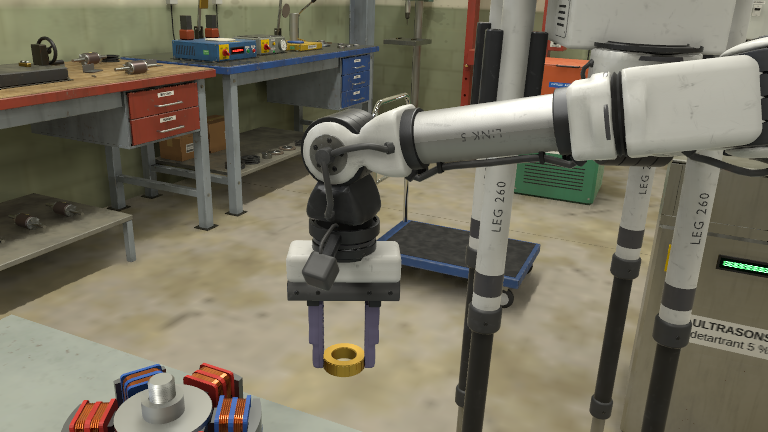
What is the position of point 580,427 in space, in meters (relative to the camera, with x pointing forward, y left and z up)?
(2.040, -0.642, -0.690)

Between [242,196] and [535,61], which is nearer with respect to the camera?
[535,61]

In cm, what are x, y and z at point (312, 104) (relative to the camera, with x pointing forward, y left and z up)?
(490.3, 56.1, 87.5)

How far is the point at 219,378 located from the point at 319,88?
14.224 ft

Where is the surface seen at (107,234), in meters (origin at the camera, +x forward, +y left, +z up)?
(3.474, 1.537, -0.103)

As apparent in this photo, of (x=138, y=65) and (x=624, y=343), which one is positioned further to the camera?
(x=138, y=65)

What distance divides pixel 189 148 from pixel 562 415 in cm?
294.2

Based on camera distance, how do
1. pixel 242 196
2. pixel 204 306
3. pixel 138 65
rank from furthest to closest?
pixel 242 196 > pixel 138 65 > pixel 204 306

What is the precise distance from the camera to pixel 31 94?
243.8cm

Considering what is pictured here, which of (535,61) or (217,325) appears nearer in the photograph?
(535,61)

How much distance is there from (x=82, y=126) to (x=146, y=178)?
3.387ft

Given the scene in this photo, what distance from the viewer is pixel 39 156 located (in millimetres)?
3420

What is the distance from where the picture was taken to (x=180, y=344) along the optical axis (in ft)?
7.982

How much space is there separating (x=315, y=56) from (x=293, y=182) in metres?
0.904

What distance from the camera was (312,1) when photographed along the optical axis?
4.593 m

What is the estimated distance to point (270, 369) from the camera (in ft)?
7.524

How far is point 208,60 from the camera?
3647 millimetres

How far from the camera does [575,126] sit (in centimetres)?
47.7

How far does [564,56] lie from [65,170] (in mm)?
4317

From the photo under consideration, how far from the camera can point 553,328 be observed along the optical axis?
264.8 centimetres

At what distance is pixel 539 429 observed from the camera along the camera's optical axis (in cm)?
202.4

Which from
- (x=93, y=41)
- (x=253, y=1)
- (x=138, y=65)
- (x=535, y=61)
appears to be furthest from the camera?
(x=253, y=1)

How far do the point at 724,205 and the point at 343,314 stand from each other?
61.34 inches
